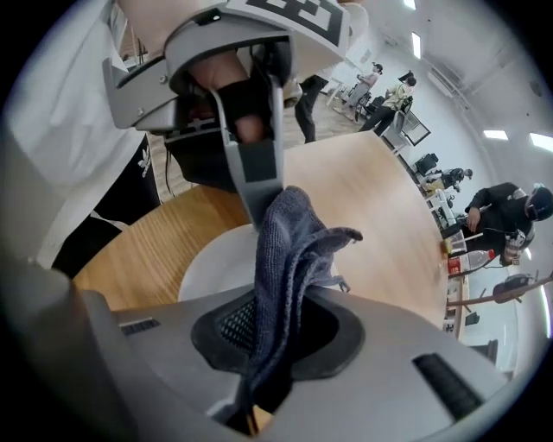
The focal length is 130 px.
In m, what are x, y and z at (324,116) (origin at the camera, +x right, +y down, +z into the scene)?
(0.910, -2.113, 2.199)

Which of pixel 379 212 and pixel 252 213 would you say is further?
pixel 379 212

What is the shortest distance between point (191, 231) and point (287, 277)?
0.10 meters

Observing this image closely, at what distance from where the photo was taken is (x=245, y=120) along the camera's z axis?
0.199 ft

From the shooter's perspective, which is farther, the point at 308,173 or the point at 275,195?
the point at 308,173

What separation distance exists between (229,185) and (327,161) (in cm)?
19.2

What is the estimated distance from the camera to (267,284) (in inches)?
2.95

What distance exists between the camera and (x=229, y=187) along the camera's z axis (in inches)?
4.47

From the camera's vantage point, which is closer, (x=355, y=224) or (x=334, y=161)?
(x=355, y=224)

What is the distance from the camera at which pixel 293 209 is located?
0.303 ft

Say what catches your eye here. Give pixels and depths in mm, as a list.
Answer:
- plate (212,264): 100 mm
- dark blue-grey cloth (289,245): 86 mm

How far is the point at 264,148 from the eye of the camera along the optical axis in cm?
6.4

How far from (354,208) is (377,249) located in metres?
0.08

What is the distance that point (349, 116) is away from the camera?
2839 mm

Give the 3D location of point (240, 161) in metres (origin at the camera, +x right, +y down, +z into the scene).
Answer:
(-0.021, -0.032, 0.066)

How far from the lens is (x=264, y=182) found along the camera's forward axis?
0.08 m

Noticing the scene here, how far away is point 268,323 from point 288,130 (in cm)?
196.6

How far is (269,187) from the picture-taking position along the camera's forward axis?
0.08 meters
